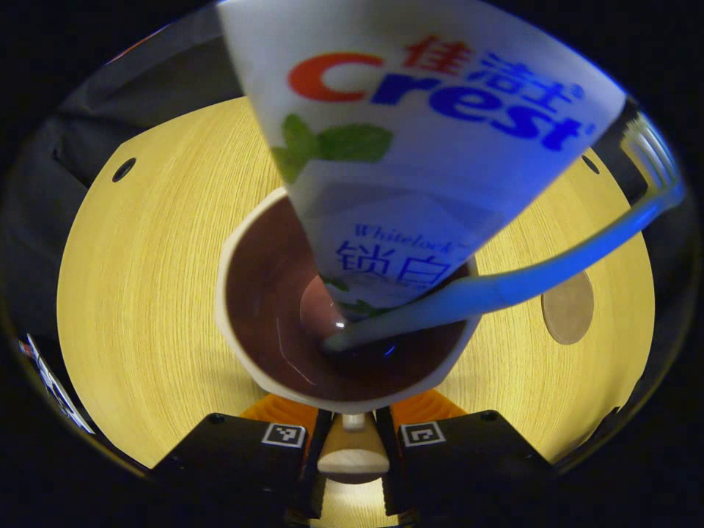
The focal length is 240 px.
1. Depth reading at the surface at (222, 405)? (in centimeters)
16.0 cm.
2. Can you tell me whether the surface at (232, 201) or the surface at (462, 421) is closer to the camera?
The surface at (462, 421).
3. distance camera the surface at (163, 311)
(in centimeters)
18.8 cm.
